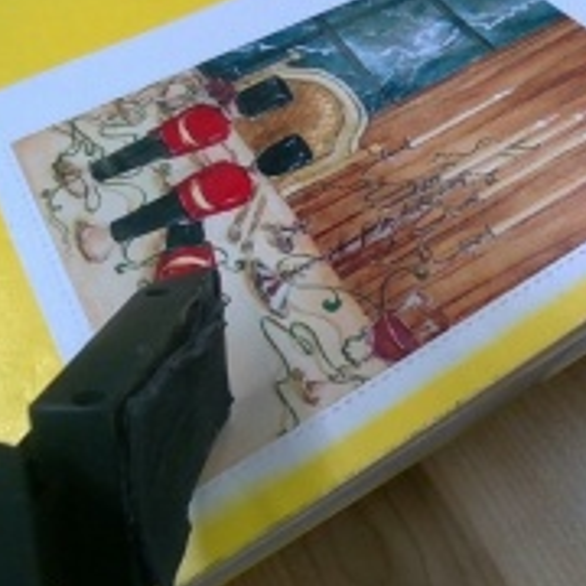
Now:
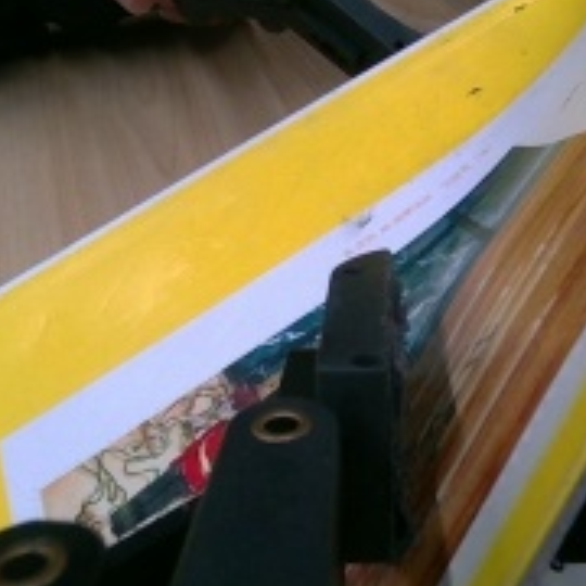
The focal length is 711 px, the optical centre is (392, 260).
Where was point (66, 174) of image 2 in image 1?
out of view
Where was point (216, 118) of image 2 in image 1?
out of view
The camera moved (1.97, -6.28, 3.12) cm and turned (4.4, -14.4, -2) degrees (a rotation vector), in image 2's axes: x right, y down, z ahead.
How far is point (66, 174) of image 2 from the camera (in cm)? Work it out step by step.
Same point in image 1: out of view, so can't triangulate
Estimated depth ≈ 26.7 cm
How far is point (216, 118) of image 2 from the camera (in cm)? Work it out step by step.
Same point in image 1: out of view, so can't triangulate
Estimated depth ≈ 26.9 cm
